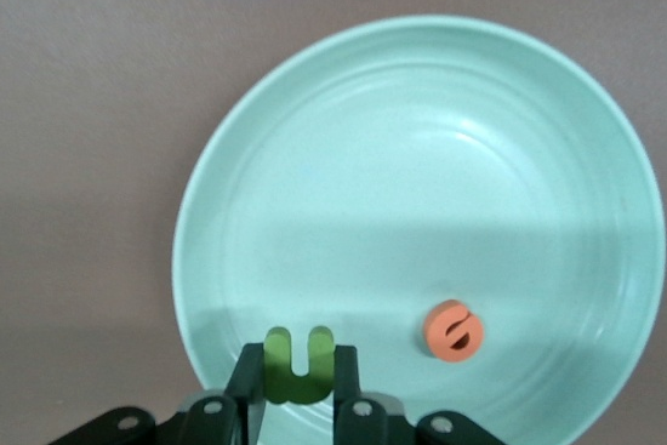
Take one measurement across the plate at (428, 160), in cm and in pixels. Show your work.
Physical span: about 19.2 cm
Edge pixels: (195, 168), (662, 277)
Apparent span = sqrt((662 - 195)^2 + (277 - 168)^2) = 480 px
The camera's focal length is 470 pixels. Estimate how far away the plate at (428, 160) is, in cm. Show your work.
Depth = focal length * physical span / apparent span = 470 * 19.2 / 480 = 18.8 cm
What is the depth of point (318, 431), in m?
0.208
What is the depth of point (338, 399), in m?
0.125
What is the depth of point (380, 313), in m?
0.210
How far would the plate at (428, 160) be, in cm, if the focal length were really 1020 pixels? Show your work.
Depth = focal length * physical span / apparent span = 1020 * 19.2 / 480 = 40.8 cm
